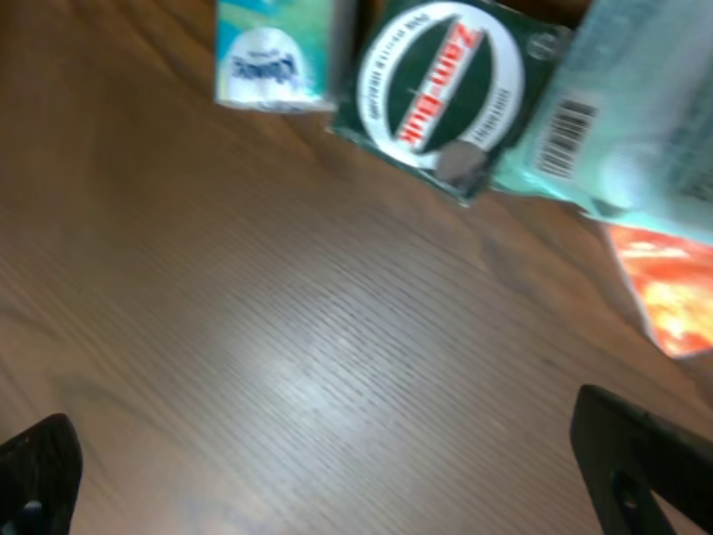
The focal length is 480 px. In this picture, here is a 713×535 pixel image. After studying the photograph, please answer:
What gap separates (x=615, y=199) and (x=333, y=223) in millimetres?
111

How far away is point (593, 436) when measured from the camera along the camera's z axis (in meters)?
0.092

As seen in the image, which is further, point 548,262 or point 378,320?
point 378,320

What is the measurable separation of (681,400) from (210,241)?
211mm

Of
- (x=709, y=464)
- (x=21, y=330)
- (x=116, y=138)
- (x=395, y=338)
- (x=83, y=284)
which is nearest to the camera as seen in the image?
(x=709, y=464)

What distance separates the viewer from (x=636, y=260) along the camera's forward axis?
0.531 feet

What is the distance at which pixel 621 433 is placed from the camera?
84 mm

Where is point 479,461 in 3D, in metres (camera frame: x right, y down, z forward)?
(0.054, 0.086, 0.220)

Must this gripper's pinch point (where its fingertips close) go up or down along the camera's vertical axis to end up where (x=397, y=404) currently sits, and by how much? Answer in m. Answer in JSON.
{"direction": "down", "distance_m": 0.029}

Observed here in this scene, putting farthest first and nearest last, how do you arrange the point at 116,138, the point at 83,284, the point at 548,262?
the point at 83,284
the point at 116,138
the point at 548,262

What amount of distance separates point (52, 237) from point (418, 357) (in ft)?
0.741

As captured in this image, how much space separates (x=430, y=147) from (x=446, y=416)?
0.120 metres

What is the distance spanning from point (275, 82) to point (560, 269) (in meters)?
0.131

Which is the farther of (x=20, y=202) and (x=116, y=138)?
(x=20, y=202)

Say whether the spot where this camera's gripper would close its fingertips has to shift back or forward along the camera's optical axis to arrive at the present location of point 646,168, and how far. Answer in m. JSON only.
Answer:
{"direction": "forward", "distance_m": 0.045}

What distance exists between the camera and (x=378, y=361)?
0.739ft

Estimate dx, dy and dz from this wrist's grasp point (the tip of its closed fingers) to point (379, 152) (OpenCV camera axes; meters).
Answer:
(0.018, -0.077, 0.086)

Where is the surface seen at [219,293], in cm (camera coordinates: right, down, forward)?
(-7.2, 1.3, 24.5)

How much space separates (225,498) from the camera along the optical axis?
273 mm

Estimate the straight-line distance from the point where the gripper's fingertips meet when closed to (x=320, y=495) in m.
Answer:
0.179

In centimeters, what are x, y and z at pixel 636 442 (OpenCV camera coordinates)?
(4.4, 2.8, 8.0)

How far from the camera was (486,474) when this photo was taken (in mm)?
221

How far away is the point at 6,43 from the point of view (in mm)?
256

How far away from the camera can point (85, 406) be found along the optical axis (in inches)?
11.65

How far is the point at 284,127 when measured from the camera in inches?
8.48

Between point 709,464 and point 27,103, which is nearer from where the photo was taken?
point 709,464

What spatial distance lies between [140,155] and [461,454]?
215 mm
